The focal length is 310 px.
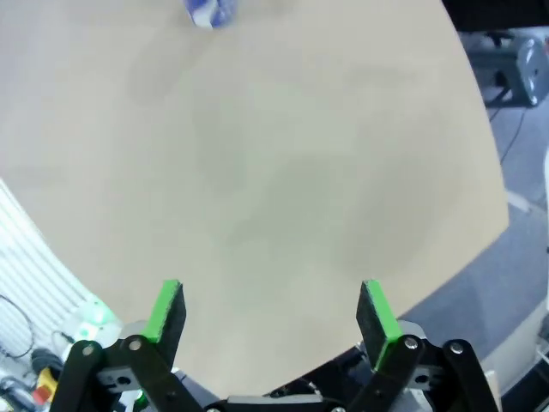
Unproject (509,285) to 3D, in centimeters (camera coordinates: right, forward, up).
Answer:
(172.1, 179.7, -53.7)

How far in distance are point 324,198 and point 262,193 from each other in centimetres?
7.5

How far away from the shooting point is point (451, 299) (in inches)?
66.86

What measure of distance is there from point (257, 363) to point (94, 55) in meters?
0.475

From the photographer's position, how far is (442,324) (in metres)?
1.767

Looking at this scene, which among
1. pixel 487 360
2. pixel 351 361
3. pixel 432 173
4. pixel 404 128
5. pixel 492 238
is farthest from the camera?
pixel 487 360

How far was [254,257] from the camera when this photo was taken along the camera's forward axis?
1.247 feet

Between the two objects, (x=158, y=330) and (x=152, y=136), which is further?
(x=152, y=136)

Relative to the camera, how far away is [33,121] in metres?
0.270

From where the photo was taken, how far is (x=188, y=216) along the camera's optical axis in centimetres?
34.6

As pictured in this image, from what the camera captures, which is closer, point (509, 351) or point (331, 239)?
point (331, 239)

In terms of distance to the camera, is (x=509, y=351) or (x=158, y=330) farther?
(x=509, y=351)

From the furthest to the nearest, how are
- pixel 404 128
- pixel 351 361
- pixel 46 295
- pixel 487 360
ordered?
pixel 487 360 > pixel 351 361 > pixel 46 295 > pixel 404 128

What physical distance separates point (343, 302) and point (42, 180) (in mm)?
435

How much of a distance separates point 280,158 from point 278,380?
368 mm

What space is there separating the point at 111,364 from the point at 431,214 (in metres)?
0.429

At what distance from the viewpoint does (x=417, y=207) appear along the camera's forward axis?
398mm

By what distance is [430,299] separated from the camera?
5.418 ft

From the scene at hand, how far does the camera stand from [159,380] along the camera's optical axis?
74mm

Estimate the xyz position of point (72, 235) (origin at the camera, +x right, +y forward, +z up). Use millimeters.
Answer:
(-252, 327, -28)

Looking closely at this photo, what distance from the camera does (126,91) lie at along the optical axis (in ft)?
0.931

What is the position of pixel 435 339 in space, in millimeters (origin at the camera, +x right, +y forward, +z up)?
(1089, 1813, -866)

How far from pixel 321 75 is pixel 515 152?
1.803 m
